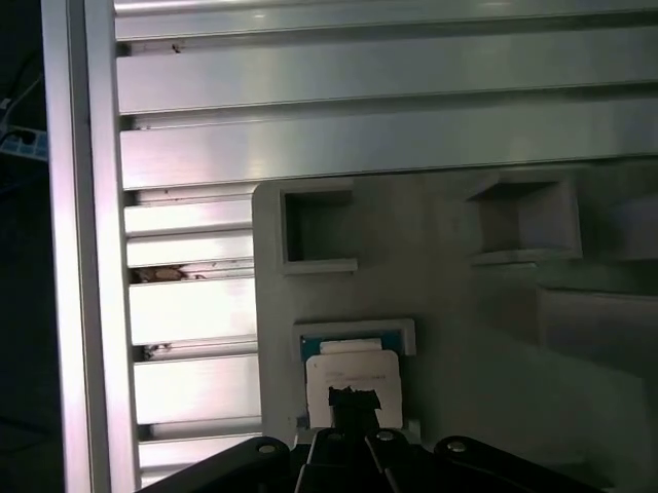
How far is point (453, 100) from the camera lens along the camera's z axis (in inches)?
8.49

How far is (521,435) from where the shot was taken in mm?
203

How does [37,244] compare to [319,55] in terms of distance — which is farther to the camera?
[37,244]

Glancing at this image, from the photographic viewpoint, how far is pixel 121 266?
0.207 metres

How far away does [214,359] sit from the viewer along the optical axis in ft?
0.675

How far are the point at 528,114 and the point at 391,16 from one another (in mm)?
90

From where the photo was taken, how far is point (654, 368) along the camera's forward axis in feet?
0.456

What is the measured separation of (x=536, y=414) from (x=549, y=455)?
2.2 cm

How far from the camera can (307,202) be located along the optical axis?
19.1 centimetres

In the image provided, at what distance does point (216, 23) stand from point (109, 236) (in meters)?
0.126

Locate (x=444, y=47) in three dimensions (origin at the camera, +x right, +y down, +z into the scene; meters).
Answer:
(0.062, -0.109, 0.215)

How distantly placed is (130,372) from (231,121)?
139mm

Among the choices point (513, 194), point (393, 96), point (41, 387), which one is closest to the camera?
point (513, 194)

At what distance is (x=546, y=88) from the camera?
21.5 cm

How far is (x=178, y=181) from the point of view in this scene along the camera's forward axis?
0.687 feet

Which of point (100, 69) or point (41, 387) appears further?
point (41, 387)

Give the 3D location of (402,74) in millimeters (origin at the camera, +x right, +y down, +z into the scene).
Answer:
(39, -94, 214)

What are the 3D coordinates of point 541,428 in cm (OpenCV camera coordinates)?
(10.8, 9.0, 20.4)

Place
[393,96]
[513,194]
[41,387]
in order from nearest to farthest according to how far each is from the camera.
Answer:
[513,194]
[393,96]
[41,387]

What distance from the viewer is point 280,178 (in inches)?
8.30

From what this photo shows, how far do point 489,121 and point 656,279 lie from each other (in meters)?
0.119

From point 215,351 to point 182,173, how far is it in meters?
0.094

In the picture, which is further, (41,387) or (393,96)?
(41,387)
